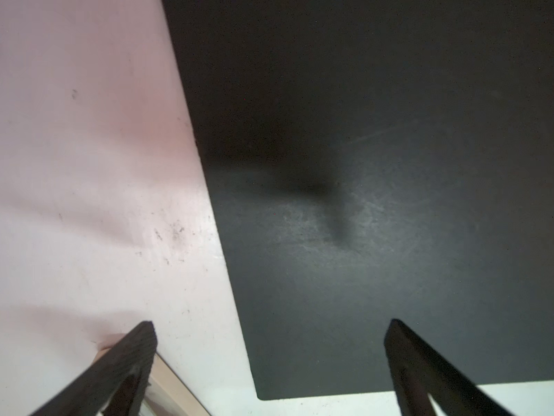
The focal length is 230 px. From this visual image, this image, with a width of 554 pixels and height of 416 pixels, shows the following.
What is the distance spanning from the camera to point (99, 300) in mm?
125

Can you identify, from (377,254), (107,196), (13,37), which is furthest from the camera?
(377,254)

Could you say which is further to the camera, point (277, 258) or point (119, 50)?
point (277, 258)

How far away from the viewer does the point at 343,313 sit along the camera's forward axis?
137 millimetres

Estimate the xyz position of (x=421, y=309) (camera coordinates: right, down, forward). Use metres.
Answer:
(0.082, 0.054, 0.138)

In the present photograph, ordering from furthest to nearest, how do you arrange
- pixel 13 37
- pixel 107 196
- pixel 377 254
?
1. pixel 377 254
2. pixel 107 196
3. pixel 13 37

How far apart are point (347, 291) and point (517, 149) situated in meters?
0.09

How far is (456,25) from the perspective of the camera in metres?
0.08

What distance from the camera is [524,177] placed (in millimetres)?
102

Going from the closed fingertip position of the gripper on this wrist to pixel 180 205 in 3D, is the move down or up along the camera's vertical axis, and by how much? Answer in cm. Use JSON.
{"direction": "up", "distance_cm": 5.1}

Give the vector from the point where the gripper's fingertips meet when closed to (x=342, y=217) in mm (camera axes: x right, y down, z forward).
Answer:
(35, -46, 12)

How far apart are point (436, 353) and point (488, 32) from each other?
98 millimetres

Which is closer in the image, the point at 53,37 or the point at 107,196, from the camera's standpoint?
the point at 53,37

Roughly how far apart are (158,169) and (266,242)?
0.183 ft

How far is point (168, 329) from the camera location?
13.9 cm

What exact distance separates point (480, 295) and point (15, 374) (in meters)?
0.30

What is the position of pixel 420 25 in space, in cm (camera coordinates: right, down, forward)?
(4.5, -5.4, 7.5)

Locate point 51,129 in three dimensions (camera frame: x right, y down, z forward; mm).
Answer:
(-85, -28, 83)

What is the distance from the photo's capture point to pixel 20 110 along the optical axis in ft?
0.26

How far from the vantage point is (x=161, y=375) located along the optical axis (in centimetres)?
14.6

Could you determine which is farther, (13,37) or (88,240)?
(88,240)

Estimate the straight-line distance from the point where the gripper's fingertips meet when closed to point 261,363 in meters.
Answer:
0.08

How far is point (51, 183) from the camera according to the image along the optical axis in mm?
92

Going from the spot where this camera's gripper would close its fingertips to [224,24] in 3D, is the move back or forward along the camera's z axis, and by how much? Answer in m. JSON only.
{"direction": "back", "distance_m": 0.023}

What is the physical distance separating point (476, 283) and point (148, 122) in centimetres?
17.5

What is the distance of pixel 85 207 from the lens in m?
0.10

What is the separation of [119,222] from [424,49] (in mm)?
134
